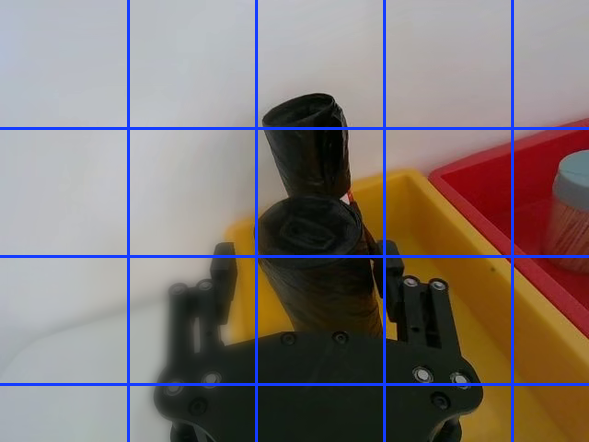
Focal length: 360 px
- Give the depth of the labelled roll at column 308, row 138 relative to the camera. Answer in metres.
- ~0.232m
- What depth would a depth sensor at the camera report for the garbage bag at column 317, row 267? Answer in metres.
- ~0.149m
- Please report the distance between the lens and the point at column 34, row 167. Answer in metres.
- ~0.280m
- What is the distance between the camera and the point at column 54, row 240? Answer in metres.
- ~0.325m
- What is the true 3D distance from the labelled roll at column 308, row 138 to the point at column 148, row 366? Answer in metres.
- ~0.252m
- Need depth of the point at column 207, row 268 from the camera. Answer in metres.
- ~0.385m
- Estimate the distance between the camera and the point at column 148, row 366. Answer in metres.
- ~0.328m
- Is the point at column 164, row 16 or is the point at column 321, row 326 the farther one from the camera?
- the point at column 164, row 16
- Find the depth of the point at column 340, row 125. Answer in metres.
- ~0.232m
